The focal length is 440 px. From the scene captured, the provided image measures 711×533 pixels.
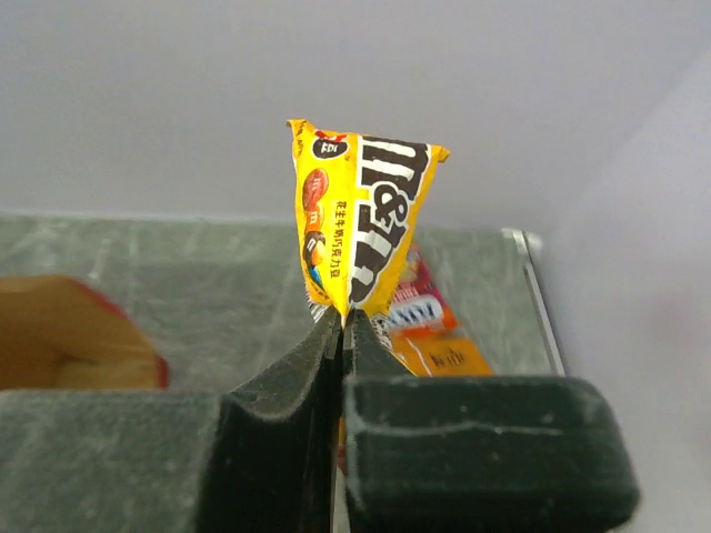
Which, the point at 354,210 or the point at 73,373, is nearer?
the point at 354,210

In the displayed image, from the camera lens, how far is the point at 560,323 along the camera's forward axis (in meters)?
0.64

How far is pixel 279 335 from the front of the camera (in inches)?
21.82

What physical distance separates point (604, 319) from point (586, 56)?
12.50 inches

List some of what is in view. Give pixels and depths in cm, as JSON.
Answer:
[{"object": "yellow snack packet", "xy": [361, 221], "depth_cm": 14.1}]

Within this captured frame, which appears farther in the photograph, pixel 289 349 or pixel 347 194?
pixel 289 349

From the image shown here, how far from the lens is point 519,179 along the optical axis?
592 millimetres

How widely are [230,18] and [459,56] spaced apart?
21.9 cm

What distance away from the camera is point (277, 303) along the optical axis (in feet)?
1.90

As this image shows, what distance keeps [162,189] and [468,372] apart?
45.1 cm

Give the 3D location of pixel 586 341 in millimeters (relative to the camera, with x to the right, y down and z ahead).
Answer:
(302, 106, 590)

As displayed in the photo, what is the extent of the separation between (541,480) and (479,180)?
59.4 cm

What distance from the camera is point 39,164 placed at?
527mm

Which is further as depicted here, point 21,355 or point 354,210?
point 21,355

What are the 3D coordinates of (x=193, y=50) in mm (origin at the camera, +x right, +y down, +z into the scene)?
(-162, -203, 413)

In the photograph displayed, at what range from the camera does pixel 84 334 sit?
44.1cm

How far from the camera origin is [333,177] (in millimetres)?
147

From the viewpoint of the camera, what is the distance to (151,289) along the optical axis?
56.3cm
